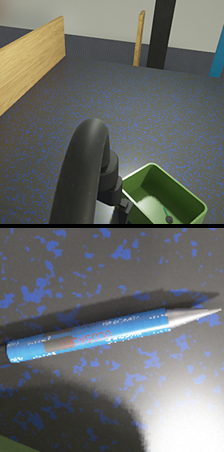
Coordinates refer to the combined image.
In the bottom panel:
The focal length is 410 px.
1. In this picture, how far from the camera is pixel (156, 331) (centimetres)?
Around 21.3 cm.
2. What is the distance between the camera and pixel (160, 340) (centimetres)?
Around 22.7 cm.
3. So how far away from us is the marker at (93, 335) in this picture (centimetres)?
Around 21.6 cm.
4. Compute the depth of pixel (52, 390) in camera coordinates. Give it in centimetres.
Around 24.6 cm.
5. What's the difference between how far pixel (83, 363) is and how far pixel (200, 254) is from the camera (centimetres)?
Around 3.1 cm.
